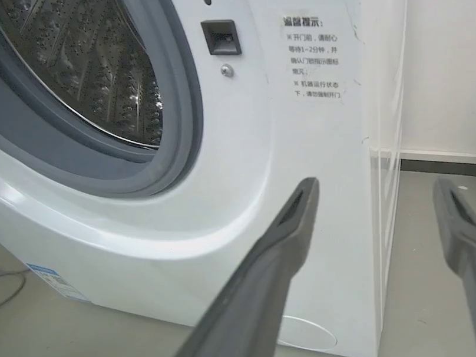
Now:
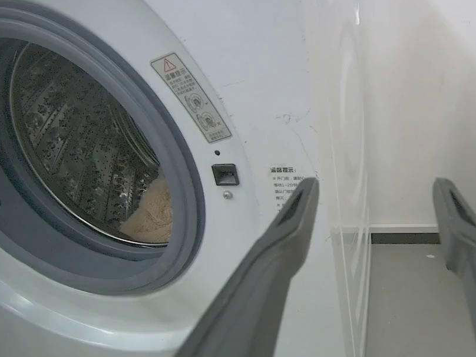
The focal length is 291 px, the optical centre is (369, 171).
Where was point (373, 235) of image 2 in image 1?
[402, 161]
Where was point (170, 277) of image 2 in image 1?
[170, 181]
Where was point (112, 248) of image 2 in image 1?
[113, 148]
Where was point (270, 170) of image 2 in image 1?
[284, 22]
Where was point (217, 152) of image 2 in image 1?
[208, 0]
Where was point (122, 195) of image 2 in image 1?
[132, 96]
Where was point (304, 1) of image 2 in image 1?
out of view
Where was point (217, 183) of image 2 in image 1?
[211, 51]
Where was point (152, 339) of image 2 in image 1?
[160, 248]
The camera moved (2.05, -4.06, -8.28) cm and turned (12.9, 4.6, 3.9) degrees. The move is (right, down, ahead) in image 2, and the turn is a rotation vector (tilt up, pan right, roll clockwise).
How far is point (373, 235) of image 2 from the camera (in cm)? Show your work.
In image 1: (402, 161)
Lens distortion: small
With the camera's turn undone = (402, 161) rotated by (-12.9, -4.6, -3.9) degrees = (380, 226)
Parallax in y = 226 - 235 = -9 px, too small to triangulate
Depth ≈ 88.4 cm
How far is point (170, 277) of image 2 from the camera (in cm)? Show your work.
In image 1: (170, 181)
Lens distortion: small
With the camera's turn undone = (170, 181) rotated by (-12.9, -4.6, -3.9) degrees = (128, 267)
Parallax in x = 128 - 170 = -42 px
Pixels from centre = 128 - 369 = -241 px
Depth = (focal length × move right - pixels from centre × move ahead) / parallax = (291 × 2.05 - (-241) × (-8.28)) / (-42) = (596.55 - 1995.48) / (-42) = -1398.93 / (-42) = 33.3 cm
